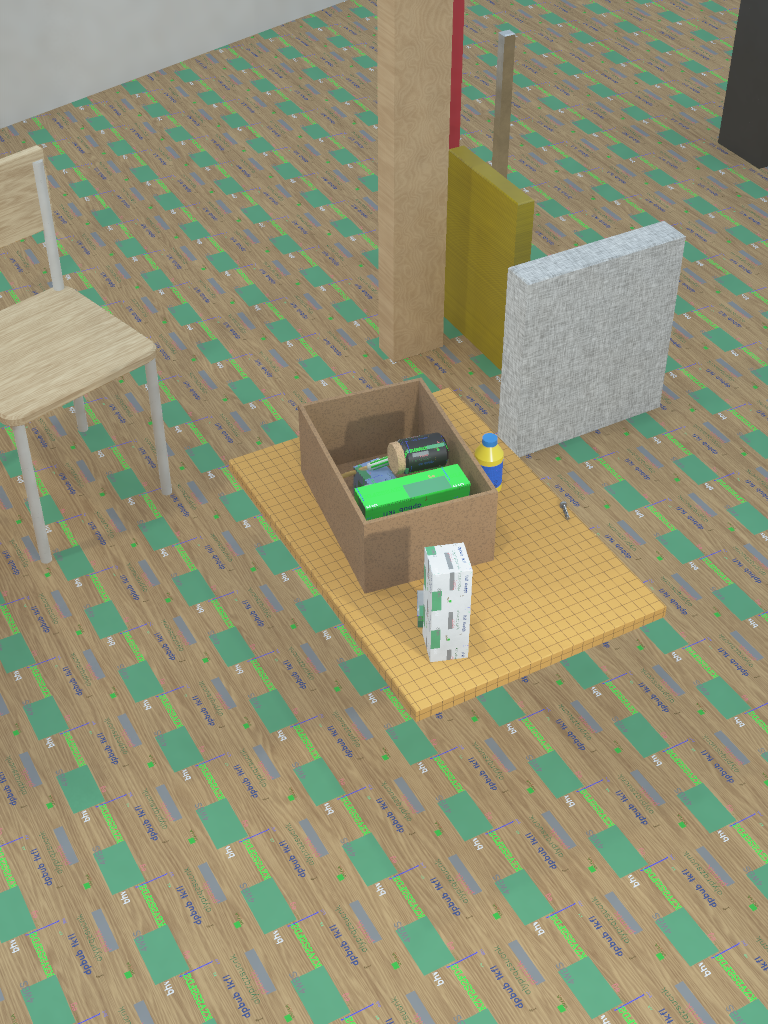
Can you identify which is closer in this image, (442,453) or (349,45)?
(442,453)

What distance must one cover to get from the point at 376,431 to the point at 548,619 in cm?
57.0

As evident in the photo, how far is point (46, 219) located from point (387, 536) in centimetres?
151.8

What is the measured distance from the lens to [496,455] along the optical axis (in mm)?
2843

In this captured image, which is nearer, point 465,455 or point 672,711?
point 465,455

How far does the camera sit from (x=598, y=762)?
315.8 centimetres

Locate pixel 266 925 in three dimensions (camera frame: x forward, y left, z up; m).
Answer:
(2.851, 0.231, -0.812)

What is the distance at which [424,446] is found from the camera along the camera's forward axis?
2.75 metres

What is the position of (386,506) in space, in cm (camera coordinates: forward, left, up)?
(265.2, -0.5, 1.0)

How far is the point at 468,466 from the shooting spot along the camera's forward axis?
274.0 centimetres

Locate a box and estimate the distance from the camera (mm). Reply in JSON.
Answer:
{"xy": [447, 601], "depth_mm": 2462}

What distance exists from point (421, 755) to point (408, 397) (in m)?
0.80

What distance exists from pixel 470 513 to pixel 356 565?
234mm

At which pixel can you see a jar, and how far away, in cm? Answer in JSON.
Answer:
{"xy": [418, 453], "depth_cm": 274.5}

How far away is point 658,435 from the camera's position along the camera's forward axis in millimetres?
4032

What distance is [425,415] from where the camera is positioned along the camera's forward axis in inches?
114.83

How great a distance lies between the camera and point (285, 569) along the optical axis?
11.886 ft

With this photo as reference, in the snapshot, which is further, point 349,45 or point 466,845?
point 349,45

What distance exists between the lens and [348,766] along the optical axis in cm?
315.0
